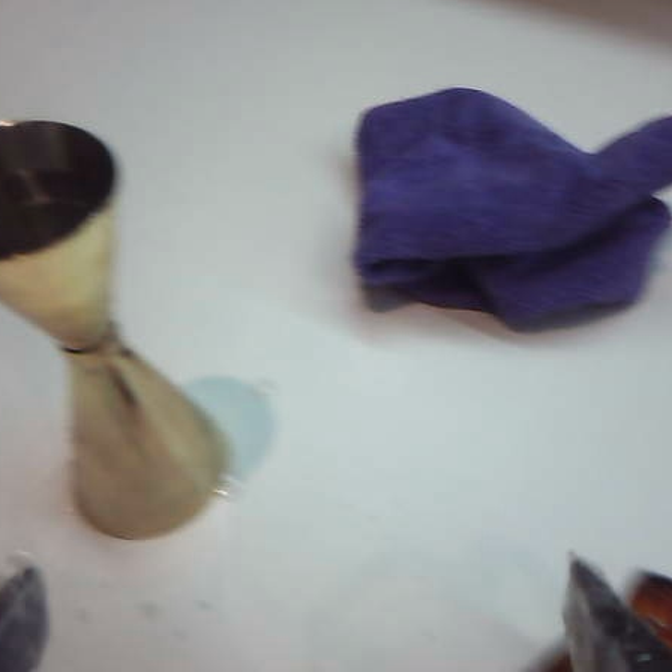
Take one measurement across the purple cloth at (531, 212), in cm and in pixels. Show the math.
Physical size ~ 12.3 cm
Opposite edges: (364, 190), (664, 230)
Size in the image = sqrt((664 - 364)**2 + (230 - 190)**2) = 303 px
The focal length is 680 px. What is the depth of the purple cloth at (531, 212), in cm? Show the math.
Distance = focal length * physical size / size in the image = 680 * 12.3 / 303 = 27.6 cm
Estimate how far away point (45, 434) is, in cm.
24.4
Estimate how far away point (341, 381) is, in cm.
26.3
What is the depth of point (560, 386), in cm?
26.4
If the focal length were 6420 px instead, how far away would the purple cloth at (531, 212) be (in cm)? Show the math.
Distance = focal length * physical size / size in the image = 6420 * 12.3 / 303 = 260.6 cm
